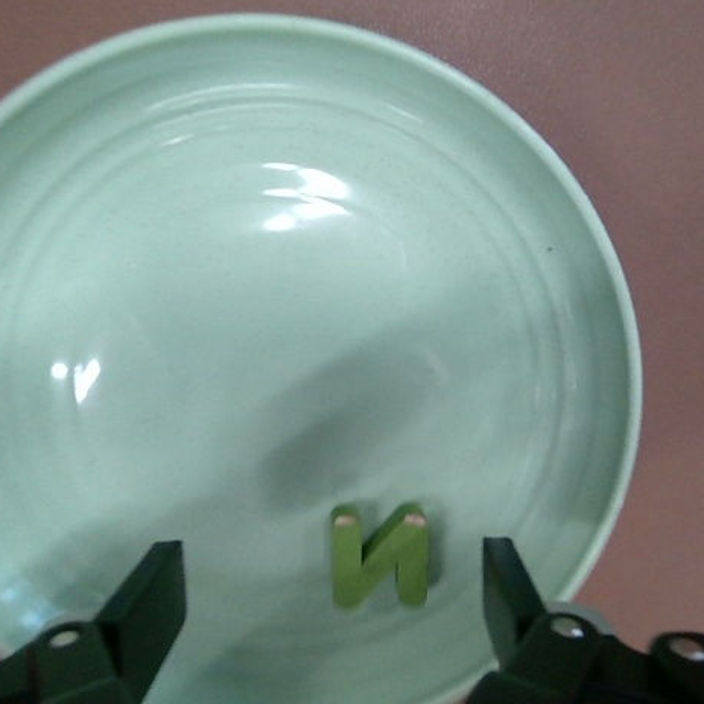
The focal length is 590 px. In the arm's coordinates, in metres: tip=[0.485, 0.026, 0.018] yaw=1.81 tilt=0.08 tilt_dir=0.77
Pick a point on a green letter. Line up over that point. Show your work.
Green letter: pixel (396, 548)
Where the gripper would land: (333, 529)
Gap right in the image ≈ 0.019 m
Gap up in the image ≈ -0.006 m
Image right, in the arm's axes = (cos(yaw), sin(yaw)) = (cos(1.81), sin(1.81)) = (-0.237, 0.972)
Image up, in the arm's axes = (-sin(yaw), cos(yaw)) = (-0.972, -0.237)
Move = gap right × image right + gap up × image up = 0.019 × (-0.237, 0.972) + (-0.006) × (-0.972, -0.237) = (0.001, 0.020) m
Goal = tip + move = (0.485, 0.026) + (0.001, 0.020) = (0.486, 0.046) m
Length of the move = √(0.001² + 0.020²) = 0.02002 m
Lined up already (within 0.02 m)? 0.02002 ≥ 0.02, so no
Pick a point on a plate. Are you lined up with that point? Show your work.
Plate: pixel (251, 274)
Where the gripper would land: (333, 529)
Gap right in the image ≈ -0.021 m
Gap up in the image ≈ 0.077 m
Image right, in the arm's axes = (cos(yaw), sin(yaw)) = (cos(1.81), sin(1.81)) = (-0.237, 0.972)
Image up, in the arm's axes = (-sin(yaw), cos(yaw)) = (-0.972, -0.237)
Move = gap right × image right + gap up × image up = -0.021 × (-0.237, 0.972) + 0.077 × (-0.972, -0.237) = (-0.070, -0.039) m
Goal = tip + move = (0.485, 0.026) + (-0.070, -0.039) = (0.415, -0.013) m
Length of the move = √((-0.070)² + (-0.039)²) = 0.080 m
Lined up (within 0.02 m)? 0.080 ≥ 0.02, so no
